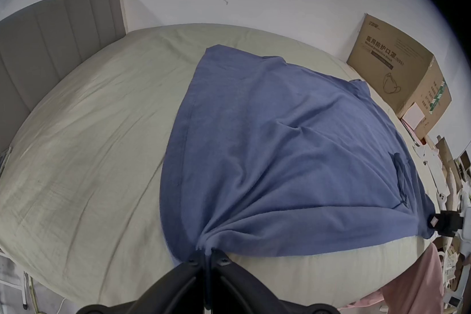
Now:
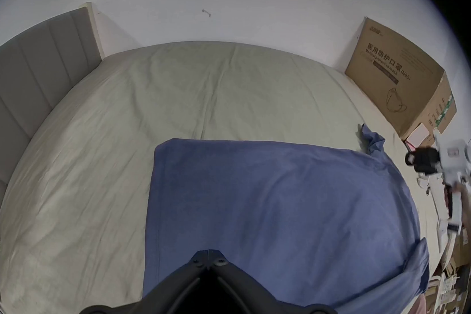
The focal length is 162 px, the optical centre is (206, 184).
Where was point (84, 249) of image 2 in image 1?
[123, 116]
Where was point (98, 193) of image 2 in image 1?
[143, 85]
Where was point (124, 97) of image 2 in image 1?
[160, 46]
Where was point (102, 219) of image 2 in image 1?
[146, 96]
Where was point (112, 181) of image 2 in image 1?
[157, 79]
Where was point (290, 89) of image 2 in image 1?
[295, 57]
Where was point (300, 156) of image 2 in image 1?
[305, 85]
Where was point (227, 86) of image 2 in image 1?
[245, 47]
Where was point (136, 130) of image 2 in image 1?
[176, 59]
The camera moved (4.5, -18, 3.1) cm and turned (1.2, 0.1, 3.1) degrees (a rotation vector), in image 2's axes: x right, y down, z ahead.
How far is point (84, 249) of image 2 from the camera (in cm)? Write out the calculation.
In image 1: (123, 116)
Lens distortion: too large to triangulate
Depth by eye ≈ 17.5 cm
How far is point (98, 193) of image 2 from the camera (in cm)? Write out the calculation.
In image 1: (143, 85)
Lens distortion: too large to triangulate
Depth by eye ≈ 21.5 cm
